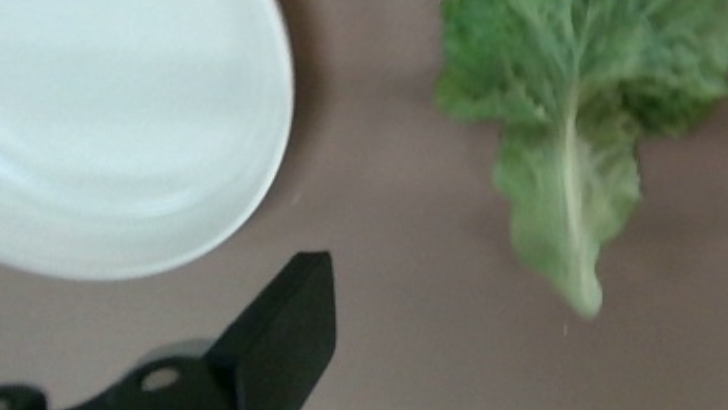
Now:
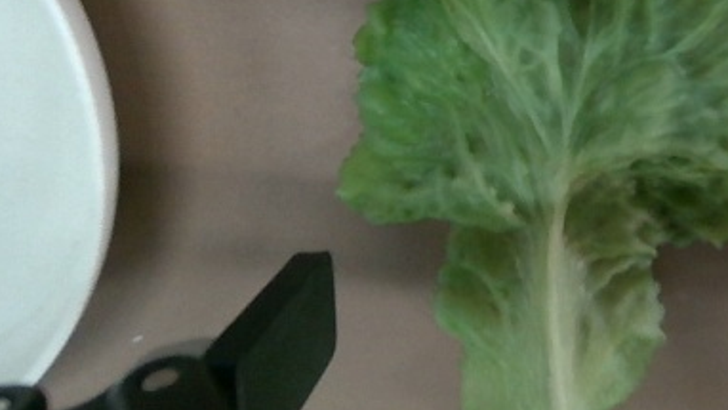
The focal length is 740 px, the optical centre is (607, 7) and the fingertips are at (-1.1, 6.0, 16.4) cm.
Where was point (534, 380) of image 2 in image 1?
[557, 220]
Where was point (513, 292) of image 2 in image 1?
[544, 165]
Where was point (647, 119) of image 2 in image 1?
[626, 56]
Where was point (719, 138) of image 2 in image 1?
[672, 67]
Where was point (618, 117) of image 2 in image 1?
[608, 54]
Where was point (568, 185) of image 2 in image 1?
[577, 98]
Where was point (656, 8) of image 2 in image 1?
out of view
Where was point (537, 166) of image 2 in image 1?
[558, 85]
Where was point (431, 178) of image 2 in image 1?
[491, 92]
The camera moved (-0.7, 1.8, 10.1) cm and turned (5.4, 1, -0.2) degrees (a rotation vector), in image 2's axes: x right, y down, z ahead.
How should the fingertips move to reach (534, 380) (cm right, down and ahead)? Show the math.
Match in image 1: (557, 220)
Lens distortion: small
Without the rotation = (557, 220) rotated by (-5.4, -1, 0.2) degrees = (541, 298)
Shift in y = 298 - 380 = -82 px
Pixels from centre = 298 - 7 = 291 px
Depth = (focal length * move down - pixels from centre * move ahead) / shift = (740 * 1.8 - 291 * 10.1) / (-82) = (1332 - 2939.1) / (-82) = -1607.1 / (-82) = 19.6 cm
Right of the camera = (x - centre x) * depth / focal length = (534 - 607) * 19.6 / 740 = -1.9 cm
Down from the camera = (y - centre y) * depth / focal length = (380 - 7) * 19.6 / 740 = 9.9 cm
From the fingertips = (right, down, depth) - fingertips = (-1.9, 9.9, 19.6) - (-1.1, 6.0, 16.4) = (-0.8, 3.9, 3.2) cm
Is that point where the fingertips would close? no
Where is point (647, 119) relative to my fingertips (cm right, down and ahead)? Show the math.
Match in image 1: (626, 56)
Lens distortion: small
Without the rotation = (626, 56) rotated by (-5.4, -1, 0.2) degrees = (613, 127)
Shift in x = 613 - 647 = -34 px
Pixels from centre = 613 - 607 = 6 px
Depth = (focal length * move right - pixels from centre * move ahead) / shift = (740 * (-0.7) - 6 * 10.1) / (-34) = (-518 - 60.6) / (-34) = -578.6 / (-34) = 17.0 cm
Right of the camera = (x - centre x) * depth / focal length = (647 - 607) * 17.0 / 740 = 0.9 cm
Down from the camera = (y - centre y) * depth / focal length = (119 - 7) * 17.0 / 740 = 2.6 cm
From the fingertips = (right, down, depth) - fingertips = (0.9, 2.6, 17.0) - (-1.1, 6.0, 16.4) = (2.0, -3.4, 0.6) cm
Is that point where the fingertips would close? no
